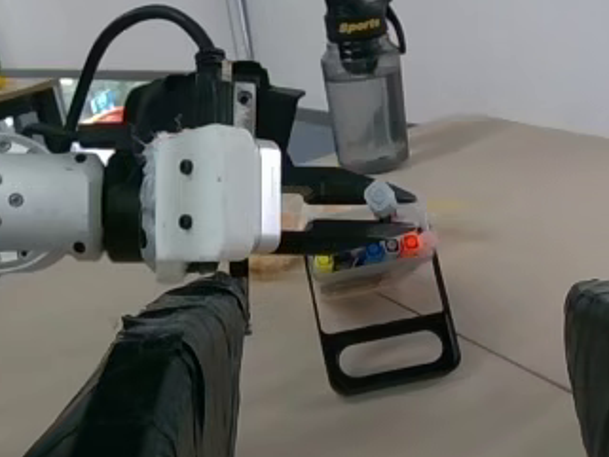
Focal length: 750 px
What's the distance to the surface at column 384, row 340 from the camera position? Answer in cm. 44.0cm
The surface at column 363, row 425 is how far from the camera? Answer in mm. 387mm
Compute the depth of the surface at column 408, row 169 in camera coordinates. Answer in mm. 767mm
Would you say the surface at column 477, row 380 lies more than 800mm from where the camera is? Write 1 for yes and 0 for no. 0
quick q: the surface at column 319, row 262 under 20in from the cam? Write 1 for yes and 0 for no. 1
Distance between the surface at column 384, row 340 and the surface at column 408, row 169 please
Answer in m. 0.357m
